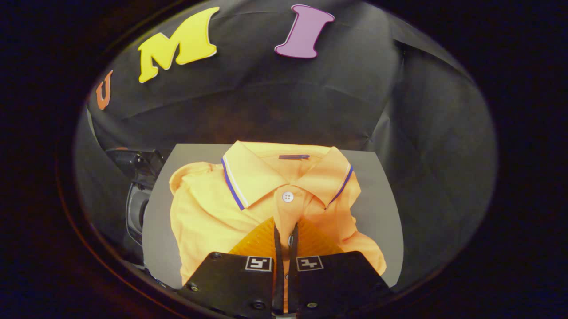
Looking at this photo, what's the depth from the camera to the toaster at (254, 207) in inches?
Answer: I can't tell, because I don't see any toaster.
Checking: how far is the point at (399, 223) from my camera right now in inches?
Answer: 4.9 in.
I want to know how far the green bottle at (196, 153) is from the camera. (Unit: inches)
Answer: I don't see a green bottle.
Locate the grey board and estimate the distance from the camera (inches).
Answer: (381, 208), 5.6 in
